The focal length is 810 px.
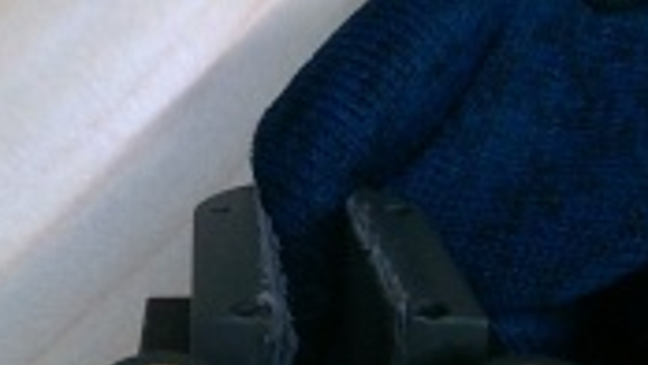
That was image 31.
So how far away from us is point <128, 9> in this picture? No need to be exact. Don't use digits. one hundred forty-seven millimetres
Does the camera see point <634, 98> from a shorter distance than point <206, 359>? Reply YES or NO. NO
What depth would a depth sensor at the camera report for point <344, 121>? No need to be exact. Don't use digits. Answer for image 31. ninety-five millimetres
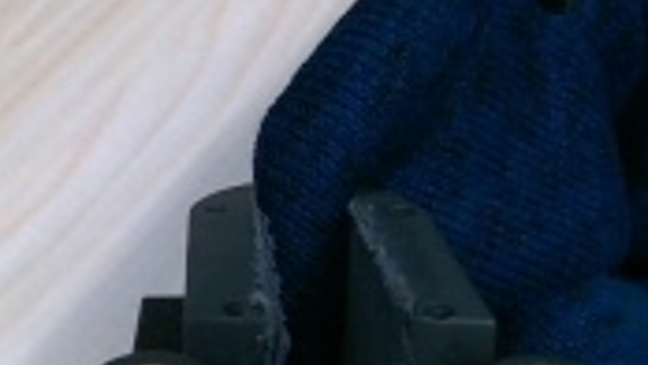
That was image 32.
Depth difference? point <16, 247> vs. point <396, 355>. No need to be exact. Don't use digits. one hundred seventy-eight millimetres
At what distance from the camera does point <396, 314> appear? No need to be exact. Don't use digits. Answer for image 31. seventy-six millimetres
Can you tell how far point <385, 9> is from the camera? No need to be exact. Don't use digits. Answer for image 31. one hundred three millimetres
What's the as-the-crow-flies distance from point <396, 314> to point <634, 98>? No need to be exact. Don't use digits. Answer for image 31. fifty-six millimetres
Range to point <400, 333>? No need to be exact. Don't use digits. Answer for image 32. seventy-five millimetres
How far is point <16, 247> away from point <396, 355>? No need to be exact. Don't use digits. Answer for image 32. two hundred seven millimetres
